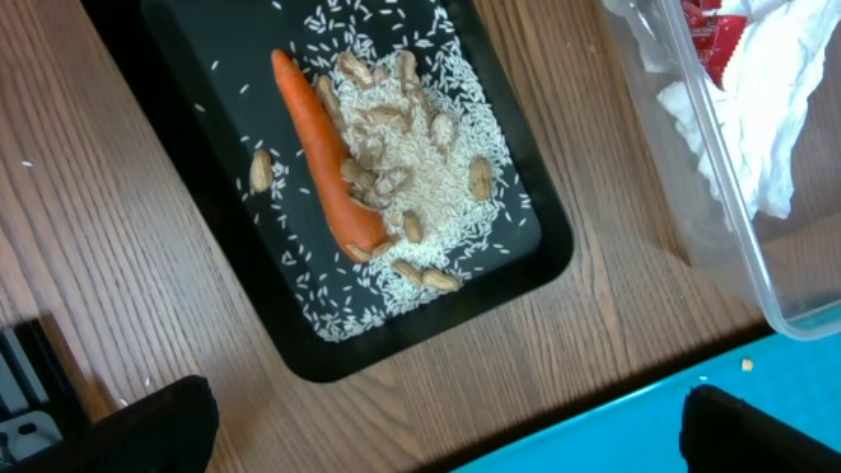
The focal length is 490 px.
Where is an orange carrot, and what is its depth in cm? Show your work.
Location: (356, 224)
Edge pixels: (272, 57), (370, 252)
Size in pixels = sqrt((370 - 272)**2 + (252 - 57)**2) = 218 px
True size ~ 13.3 cm
Distance = focal length * true size / size in pixels = 490 * 13.3 / 218 = 29.9 cm
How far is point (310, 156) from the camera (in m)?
0.302
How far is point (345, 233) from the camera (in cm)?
30.4
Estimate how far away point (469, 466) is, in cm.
34.7
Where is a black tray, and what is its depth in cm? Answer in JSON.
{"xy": [171, 80], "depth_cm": 30.1}
